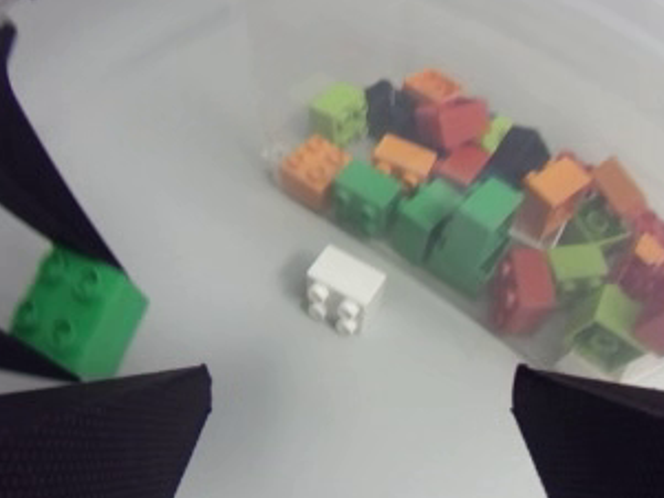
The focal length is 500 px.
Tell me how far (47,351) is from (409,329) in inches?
6.74

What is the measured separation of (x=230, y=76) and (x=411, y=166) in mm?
223

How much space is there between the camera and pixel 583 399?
2.88 inches

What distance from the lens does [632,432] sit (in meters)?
0.059

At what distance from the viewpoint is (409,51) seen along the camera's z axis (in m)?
0.154

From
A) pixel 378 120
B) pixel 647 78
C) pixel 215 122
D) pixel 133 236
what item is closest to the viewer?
pixel 647 78

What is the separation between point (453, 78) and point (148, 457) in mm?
135

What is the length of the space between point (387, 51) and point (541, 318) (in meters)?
0.130

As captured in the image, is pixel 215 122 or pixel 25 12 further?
pixel 25 12

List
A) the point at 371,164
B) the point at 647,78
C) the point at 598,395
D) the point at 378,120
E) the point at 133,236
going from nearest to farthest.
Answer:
the point at 598,395 < the point at 647,78 < the point at 378,120 < the point at 371,164 < the point at 133,236

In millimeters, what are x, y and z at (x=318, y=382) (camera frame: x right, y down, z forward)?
(-7, 62, 230)

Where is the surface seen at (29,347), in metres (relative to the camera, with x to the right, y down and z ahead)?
(-0.085, 0.027, 0.121)

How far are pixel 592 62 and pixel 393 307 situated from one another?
0.173 metres

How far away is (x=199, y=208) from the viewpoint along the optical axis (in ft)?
0.947

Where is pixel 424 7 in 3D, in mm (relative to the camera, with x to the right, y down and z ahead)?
(26, -72, 135)

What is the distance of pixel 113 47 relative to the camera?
0.396 m

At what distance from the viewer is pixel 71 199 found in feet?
0.416

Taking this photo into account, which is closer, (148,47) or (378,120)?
(378,120)

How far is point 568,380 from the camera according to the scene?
82mm

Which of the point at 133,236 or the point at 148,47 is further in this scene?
the point at 148,47

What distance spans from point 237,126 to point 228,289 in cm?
12.7

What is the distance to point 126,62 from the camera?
1.250 feet

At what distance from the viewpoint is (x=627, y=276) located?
0.152m
